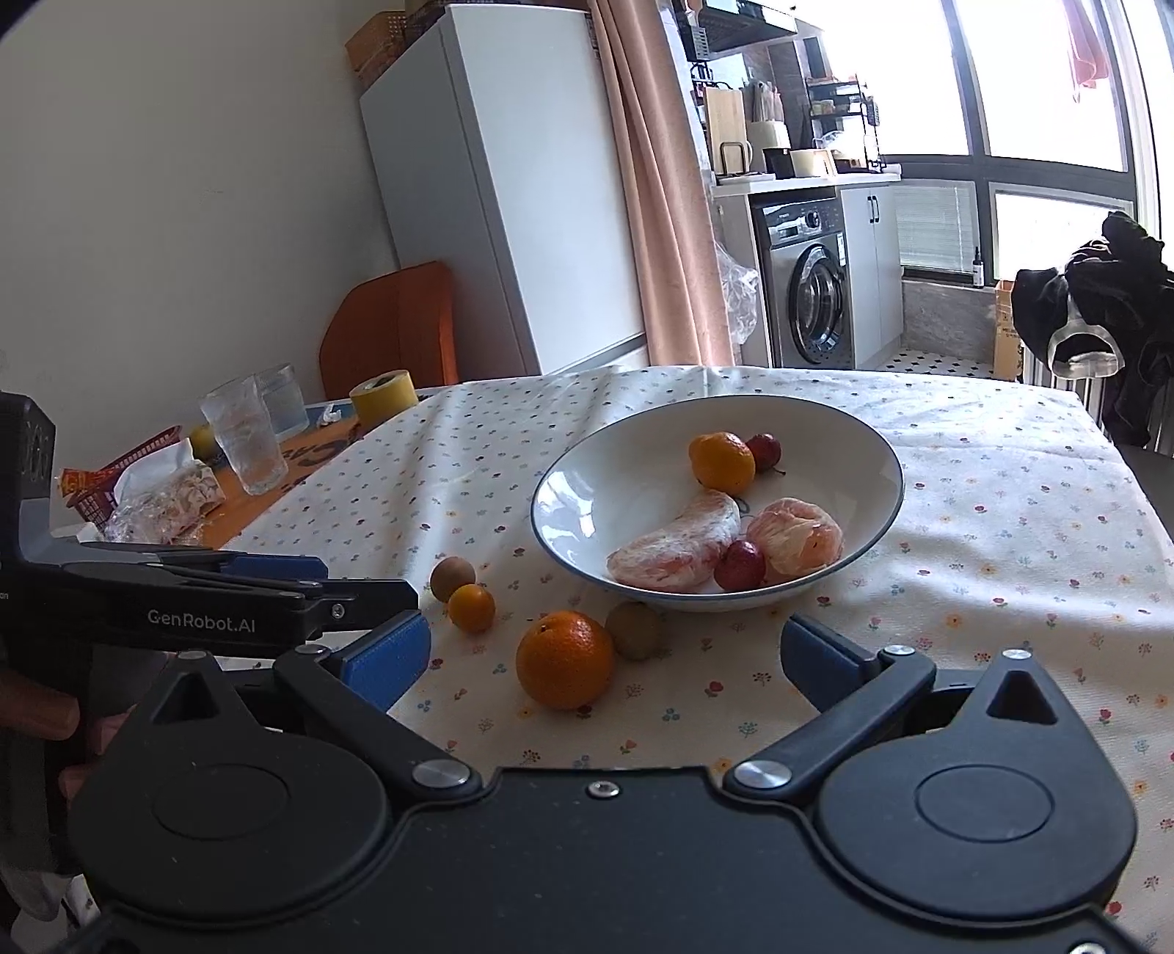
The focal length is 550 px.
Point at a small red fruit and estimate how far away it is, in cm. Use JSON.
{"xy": [739, 571], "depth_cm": 24.4}
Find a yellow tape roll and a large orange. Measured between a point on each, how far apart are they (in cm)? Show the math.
Yellow tape roll: pixel (385, 395), depth ≈ 60.4 cm
Large orange: pixel (564, 660), depth ≈ 21.0 cm
Difference in the image plane ≈ 29.8 cm
Depth difference = 60.4 − 21.0 = 39.4 cm
Total distance = √(difference in the image plane² + depth difference²) = √(29.8² + 39.4²) = 49.4 cm
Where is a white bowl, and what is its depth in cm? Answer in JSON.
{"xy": [625, 478], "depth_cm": 35.7}
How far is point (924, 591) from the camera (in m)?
0.225
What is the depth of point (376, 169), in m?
1.204
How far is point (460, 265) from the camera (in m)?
1.134
